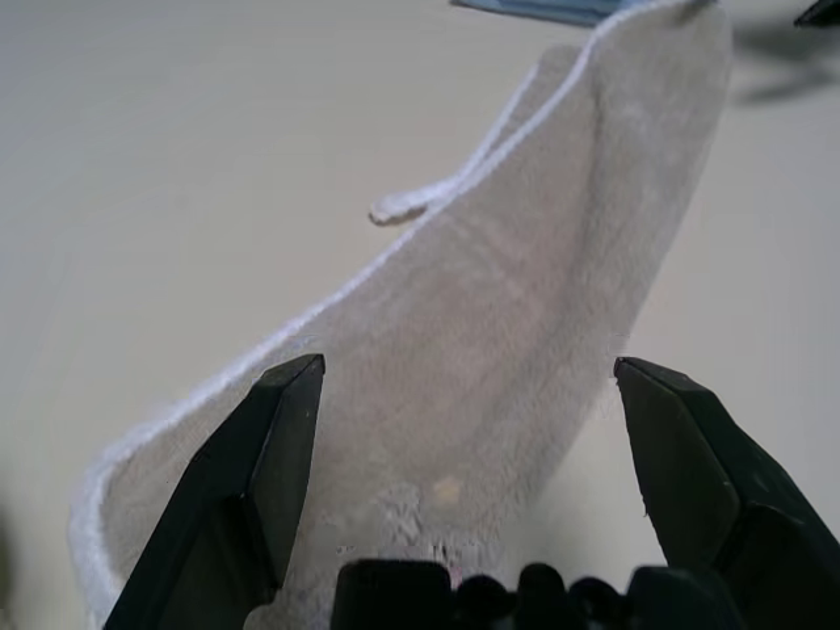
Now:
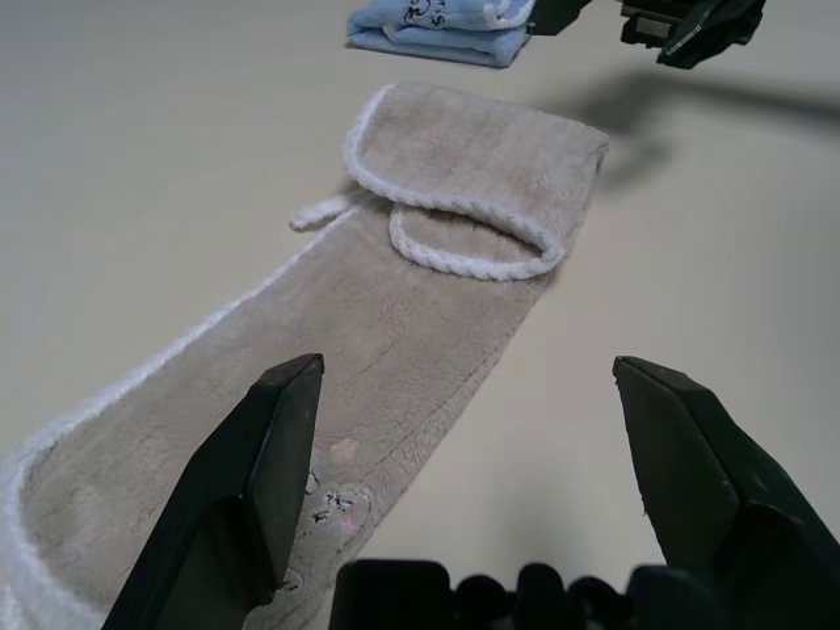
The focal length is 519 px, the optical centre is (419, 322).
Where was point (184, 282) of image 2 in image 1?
[263, 279]
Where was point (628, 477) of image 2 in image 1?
hidden
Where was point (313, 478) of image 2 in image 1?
[414, 522]
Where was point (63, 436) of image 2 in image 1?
[142, 448]
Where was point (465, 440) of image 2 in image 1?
[585, 486]
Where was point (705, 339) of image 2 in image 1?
out of view
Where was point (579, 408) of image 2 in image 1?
hidden
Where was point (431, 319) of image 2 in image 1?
[538, 337]
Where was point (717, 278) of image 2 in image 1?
out of view
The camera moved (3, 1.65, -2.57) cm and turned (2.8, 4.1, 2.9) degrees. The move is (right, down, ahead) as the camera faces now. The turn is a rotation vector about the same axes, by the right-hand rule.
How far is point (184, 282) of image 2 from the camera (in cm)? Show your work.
Same point in image 1: (263, 279)
Lens distortion: small
With the camera's turn undone = (263, 279) rotated by (-2.8, -4.1, -2.9) degrees = (221, 313)
Disparity in x = 221 - 184 = 37 px
Pixels from centre = 221 - 419 = -198 px
Depth = (focal length × move right - pixels from centre × move ahead) / disparity = (519 × 3 - (-198) × (-2.57)) / 37 = (1557 - 508.86) / 37 = 1048.14 / 37 = 28.3 cm
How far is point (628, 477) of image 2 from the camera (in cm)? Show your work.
Same point in image 1: hidden, so can't triangulate
Estimated depth ≈ 19.5 cm
